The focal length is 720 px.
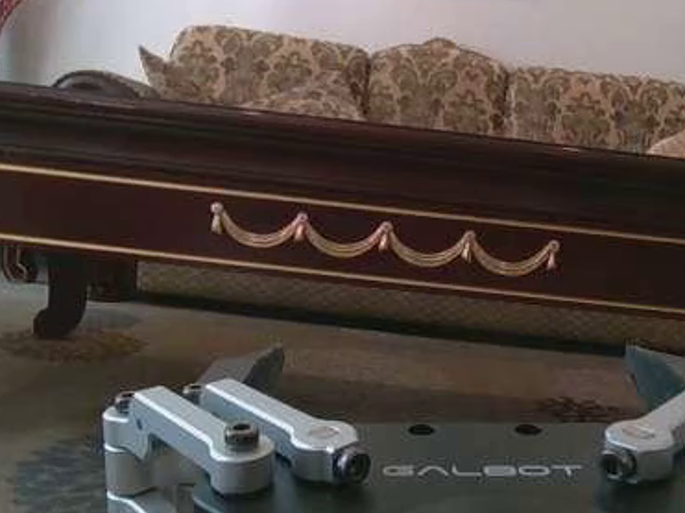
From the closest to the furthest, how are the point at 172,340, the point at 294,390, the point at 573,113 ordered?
the point at 294,390
the point at 172,340
the point at 573,113

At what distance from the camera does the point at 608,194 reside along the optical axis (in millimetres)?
900

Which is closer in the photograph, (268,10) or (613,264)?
(613,264)

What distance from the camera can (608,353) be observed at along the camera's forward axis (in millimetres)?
2095

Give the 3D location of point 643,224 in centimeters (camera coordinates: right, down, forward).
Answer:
(39.1, -4.1, 90.6)

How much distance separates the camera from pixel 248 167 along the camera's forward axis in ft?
3.12

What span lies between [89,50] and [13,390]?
6.921 feet

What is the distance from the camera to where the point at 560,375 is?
1.82m

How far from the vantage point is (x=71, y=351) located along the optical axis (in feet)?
5.42

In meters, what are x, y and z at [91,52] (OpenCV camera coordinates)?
(-1.053, -0.863, 3.103)

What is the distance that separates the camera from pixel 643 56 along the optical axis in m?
2.86

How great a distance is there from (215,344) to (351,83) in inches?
49.61

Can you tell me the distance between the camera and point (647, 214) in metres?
0.90

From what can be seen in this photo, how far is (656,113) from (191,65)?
175.7 cm

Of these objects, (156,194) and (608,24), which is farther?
(608,24)

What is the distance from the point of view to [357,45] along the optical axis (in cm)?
299.4

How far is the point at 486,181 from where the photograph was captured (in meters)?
0.92

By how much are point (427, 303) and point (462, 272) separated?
1167 millimetres

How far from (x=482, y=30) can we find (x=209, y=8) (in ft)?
3.78

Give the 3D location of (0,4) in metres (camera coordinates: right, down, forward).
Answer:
(-1.376, -1.024, 2.992)

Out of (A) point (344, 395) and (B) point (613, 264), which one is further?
(A) point (344, 395)

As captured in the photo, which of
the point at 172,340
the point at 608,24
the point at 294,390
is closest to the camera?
the point at 294,390

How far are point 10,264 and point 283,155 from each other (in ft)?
5.64
